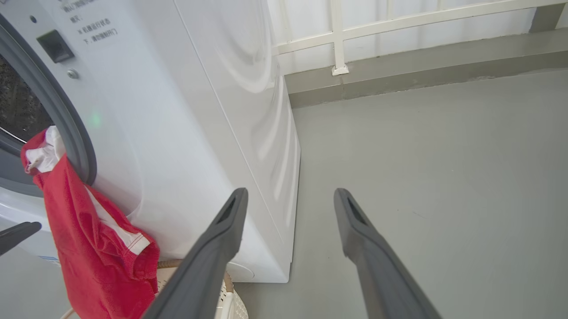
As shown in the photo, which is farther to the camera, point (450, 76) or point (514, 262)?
point (450, 76)

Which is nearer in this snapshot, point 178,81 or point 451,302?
point 178,81

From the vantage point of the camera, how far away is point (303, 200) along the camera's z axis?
61.1 centimetres

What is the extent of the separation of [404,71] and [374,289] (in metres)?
1.08

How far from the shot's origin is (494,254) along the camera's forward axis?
0.38m

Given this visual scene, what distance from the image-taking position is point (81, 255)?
11.32 inches

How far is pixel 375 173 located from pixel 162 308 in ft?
2.08

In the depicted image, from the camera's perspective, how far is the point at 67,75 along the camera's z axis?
186mm

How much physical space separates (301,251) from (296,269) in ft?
0.14

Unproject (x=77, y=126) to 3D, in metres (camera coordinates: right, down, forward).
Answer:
(-0.225, -0.055, 0.231)

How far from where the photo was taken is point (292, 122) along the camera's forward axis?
0.65m

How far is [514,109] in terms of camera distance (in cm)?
66.0

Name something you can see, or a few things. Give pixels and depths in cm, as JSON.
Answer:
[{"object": "white railing", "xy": [337, 35], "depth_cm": 96.8}]

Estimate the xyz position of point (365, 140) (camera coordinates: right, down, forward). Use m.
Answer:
(0.270, -0.126, 0.743)

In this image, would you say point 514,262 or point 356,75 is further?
point 356,75

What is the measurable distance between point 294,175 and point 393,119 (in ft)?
1.48

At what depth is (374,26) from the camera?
37.22 inches

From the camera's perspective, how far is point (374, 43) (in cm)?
106.8
